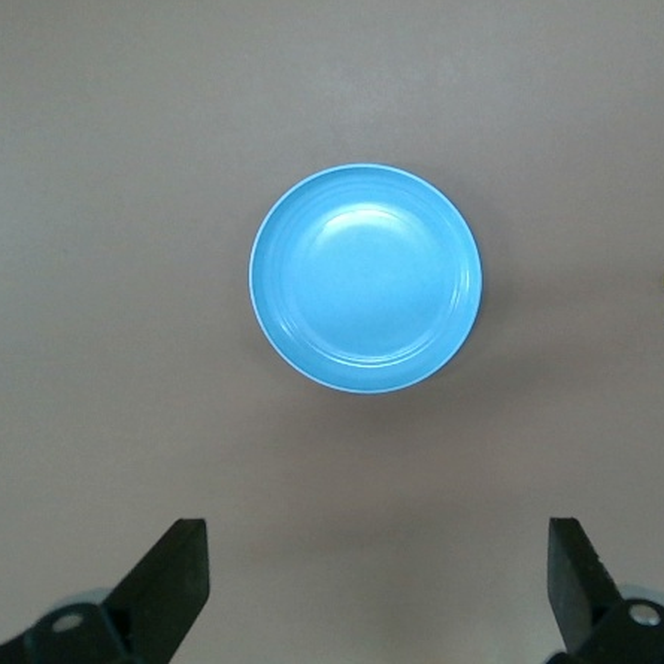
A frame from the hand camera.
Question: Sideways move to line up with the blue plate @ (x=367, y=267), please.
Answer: Left: 3.3 cm

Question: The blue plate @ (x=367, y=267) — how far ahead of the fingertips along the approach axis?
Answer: 35.3 cm

